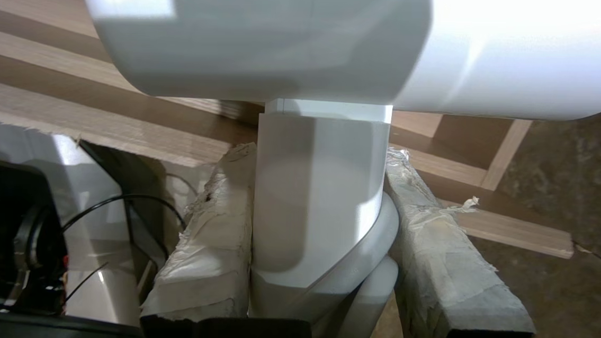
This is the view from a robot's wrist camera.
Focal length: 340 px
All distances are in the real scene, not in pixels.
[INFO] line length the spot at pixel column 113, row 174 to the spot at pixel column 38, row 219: 130 millimeters
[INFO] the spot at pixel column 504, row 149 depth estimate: 341 millimeters
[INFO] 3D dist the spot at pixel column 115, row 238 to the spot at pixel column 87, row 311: 137 millimeters
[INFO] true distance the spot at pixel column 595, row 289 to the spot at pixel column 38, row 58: 531 millimeters
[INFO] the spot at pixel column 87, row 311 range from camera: 511 millimeters
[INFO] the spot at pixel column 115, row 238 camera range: 488 millimeters
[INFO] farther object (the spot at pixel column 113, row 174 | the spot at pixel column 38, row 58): The spot at pixel column 113, row 174
